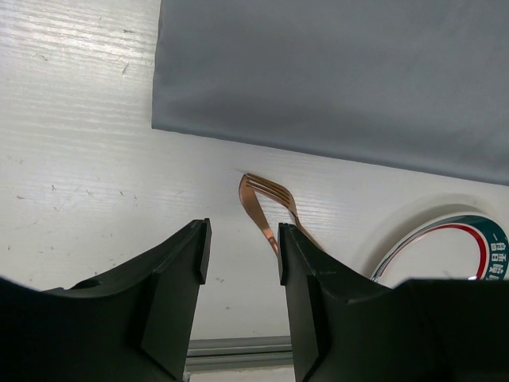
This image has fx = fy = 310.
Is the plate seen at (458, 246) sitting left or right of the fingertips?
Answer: right
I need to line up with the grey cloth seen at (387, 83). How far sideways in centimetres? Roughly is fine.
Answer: right: 12 centimeters
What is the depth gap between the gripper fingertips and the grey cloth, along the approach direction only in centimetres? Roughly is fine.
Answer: 17 centimeters
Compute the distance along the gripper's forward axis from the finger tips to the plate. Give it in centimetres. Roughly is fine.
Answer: 11 centimeters
